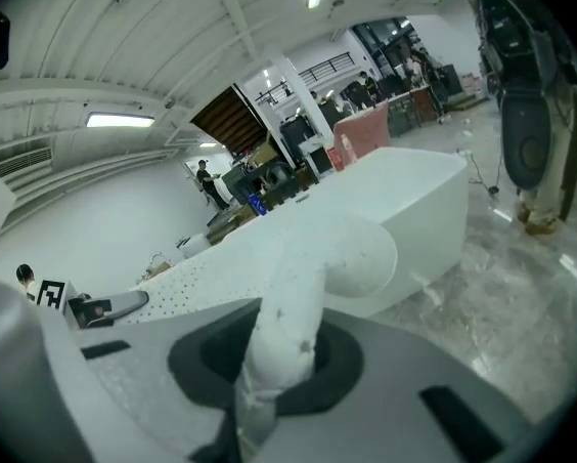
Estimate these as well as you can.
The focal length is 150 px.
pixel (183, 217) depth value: 3.1 m
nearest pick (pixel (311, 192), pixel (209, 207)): Pixel (311, 192)
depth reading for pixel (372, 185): 0.6 m
